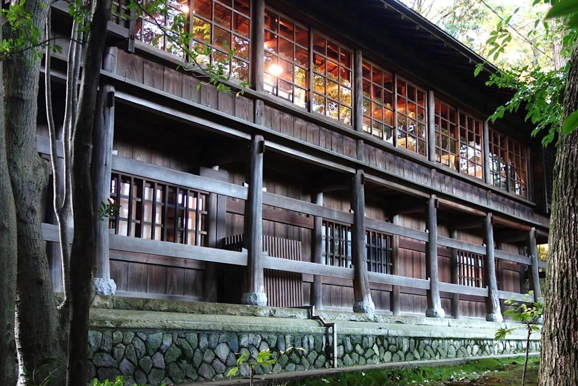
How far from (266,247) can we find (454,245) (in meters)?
5.12

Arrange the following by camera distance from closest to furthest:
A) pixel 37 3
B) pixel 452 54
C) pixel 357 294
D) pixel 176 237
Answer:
pixel 37 3 → pixel 176 237 → pixel 357 294 → pixel 452 54

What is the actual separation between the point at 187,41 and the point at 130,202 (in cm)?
423

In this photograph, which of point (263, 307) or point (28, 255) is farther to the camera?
point (263, 307)

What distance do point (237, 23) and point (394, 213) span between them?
5851mm

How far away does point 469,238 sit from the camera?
54.2ft

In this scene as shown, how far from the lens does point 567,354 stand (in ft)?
12.1

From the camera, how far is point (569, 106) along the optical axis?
3861mm

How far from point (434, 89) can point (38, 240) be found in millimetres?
11566

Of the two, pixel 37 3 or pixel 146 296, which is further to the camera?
pixel 146 296

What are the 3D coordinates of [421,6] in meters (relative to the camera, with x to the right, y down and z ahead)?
(5.25, -7.31, 24.32)

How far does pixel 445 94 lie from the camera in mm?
14726

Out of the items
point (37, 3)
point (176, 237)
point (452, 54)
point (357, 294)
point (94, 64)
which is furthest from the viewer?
point (452, 54)

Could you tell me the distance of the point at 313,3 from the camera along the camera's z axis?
37.5 ft

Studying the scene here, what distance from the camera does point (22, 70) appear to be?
448 cm

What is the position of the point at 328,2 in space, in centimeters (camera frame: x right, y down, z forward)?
(76, -355, 1173)

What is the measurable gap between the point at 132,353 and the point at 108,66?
356cm

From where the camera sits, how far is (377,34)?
12831 mm

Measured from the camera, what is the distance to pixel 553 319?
12.6 ft

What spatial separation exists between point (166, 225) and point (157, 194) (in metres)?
0.56

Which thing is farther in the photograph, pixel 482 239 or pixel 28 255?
pixel 482 239

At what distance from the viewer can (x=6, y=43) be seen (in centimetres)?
404

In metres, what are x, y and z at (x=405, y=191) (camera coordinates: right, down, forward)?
(2.44, -0.04, 12.73)
